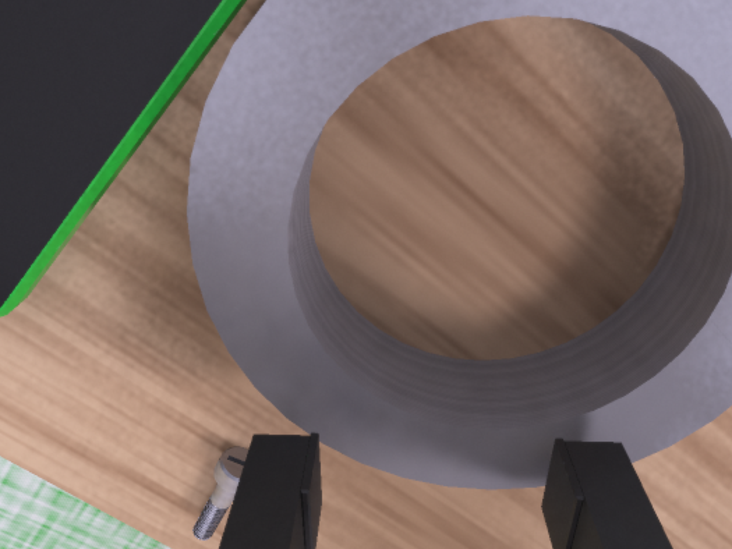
Camera distance of the bolt located at (222, 493)?
The bolt located at (222, 493) sits about 15.3 cm away.
Not the pixel distance, the real one: how far is the spot at pixel (619, 330) from the bolt located at (222, 493)?
Looks like 10.7 cm.
Can you tell how far the spot at pixel (402, 107) is from the camera?
The camera is 11.3 cm from the spot at pixel (402, 107).
